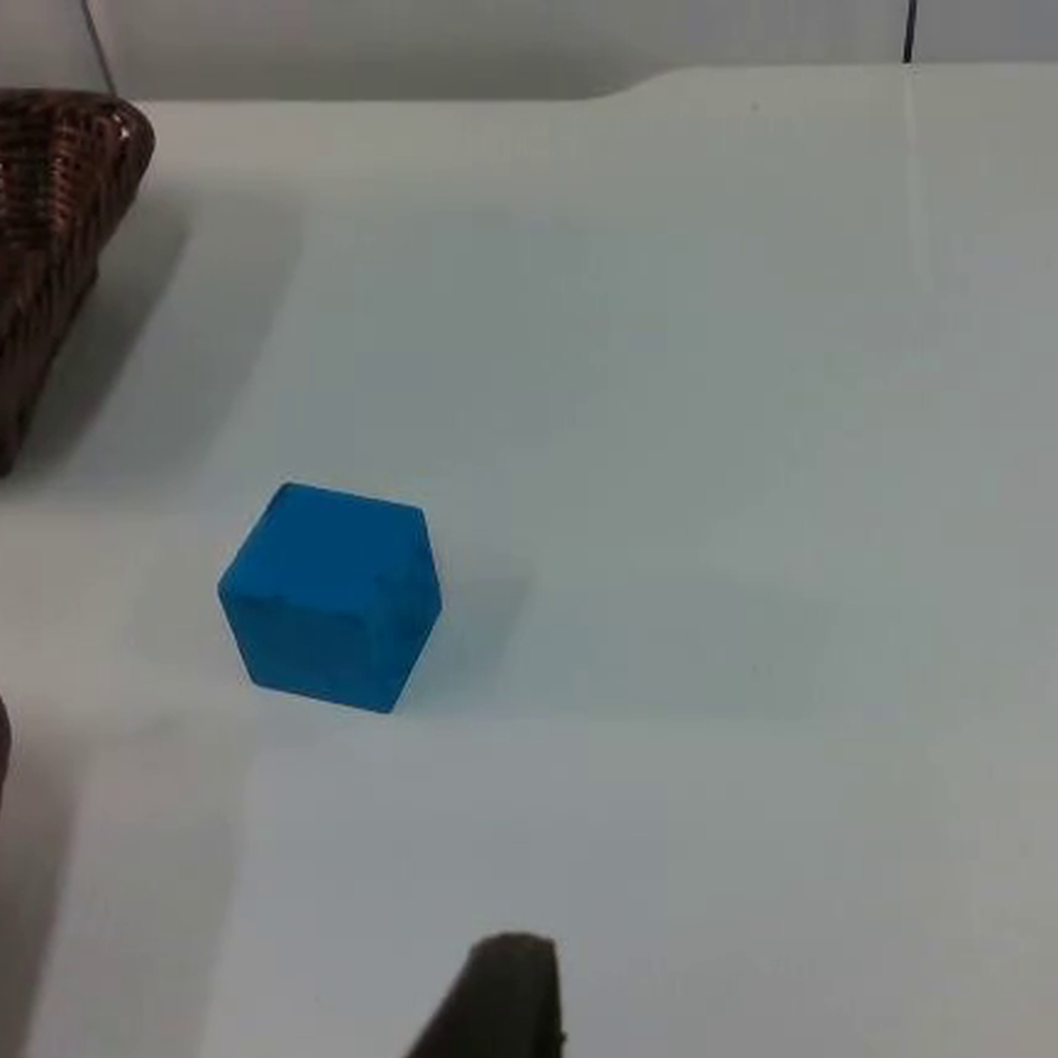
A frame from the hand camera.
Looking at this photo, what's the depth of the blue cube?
450 millimetres.
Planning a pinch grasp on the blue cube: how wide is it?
74 millimetres.
